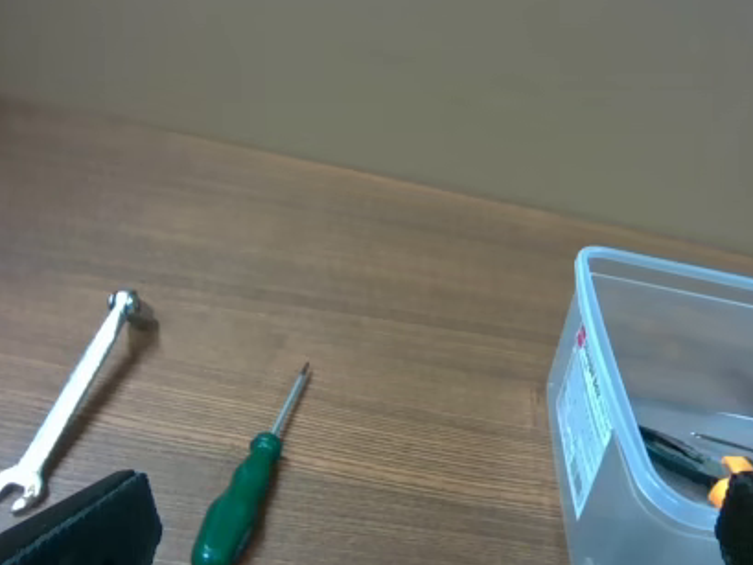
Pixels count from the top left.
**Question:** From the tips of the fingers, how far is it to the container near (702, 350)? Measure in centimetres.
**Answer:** Around 31.8 cm, I'd say.

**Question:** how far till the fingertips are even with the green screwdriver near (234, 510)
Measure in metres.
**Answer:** 0.115 m or so.

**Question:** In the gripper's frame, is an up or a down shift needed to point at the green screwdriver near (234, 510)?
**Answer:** The gripper should go down.

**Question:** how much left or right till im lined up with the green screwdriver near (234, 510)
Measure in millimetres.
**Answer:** Something like 88 mm to the left.

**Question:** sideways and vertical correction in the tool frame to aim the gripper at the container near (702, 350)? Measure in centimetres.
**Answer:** Shift 16.0 cm to the right and 12.4 cm down.

